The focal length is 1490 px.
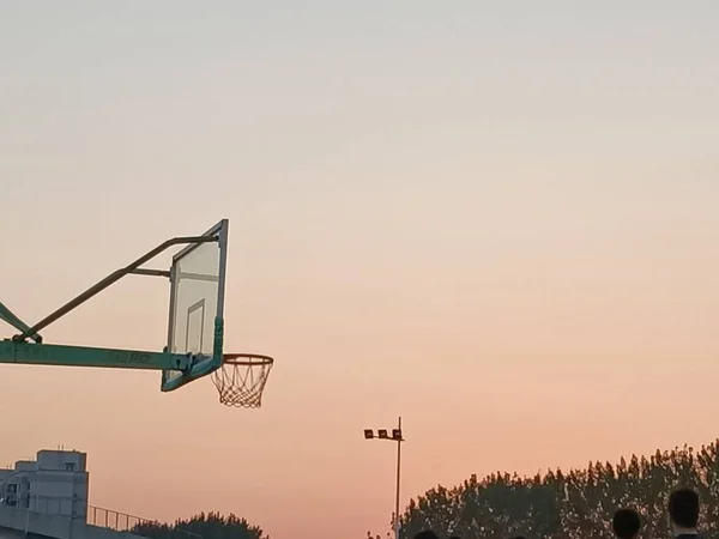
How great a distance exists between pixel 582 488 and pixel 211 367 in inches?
2380

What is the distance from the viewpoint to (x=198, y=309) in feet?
68.7

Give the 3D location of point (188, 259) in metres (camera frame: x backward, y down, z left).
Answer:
(-21.58, -0.15, 2.47)

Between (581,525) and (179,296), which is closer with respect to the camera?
(179,296)

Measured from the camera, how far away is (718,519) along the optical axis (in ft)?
217

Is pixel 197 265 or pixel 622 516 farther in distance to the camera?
pixel 197 265

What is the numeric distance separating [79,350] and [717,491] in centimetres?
5131

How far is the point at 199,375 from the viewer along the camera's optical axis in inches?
818

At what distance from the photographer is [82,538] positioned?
71.4m

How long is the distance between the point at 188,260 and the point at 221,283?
122cm

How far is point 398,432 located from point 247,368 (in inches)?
1756

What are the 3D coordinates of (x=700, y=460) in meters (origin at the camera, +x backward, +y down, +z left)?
(-69.50, 8.89, -15.86)

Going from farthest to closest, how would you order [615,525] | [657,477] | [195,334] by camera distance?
[657,477] > [195,334] > [615,525]

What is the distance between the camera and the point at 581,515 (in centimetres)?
7825

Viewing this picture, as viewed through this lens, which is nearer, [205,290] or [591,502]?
[205,290]

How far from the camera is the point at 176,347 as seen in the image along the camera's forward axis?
21.3 meters

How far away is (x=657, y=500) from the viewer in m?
70.8

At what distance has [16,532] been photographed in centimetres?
7162

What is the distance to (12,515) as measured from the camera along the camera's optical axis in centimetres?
7125

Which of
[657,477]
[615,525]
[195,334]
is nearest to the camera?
[615,525]

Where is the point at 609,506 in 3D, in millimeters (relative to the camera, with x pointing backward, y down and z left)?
(-75625, 11979, -12646)

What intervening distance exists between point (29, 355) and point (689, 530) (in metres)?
13.4

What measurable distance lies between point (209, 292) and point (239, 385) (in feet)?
8.17
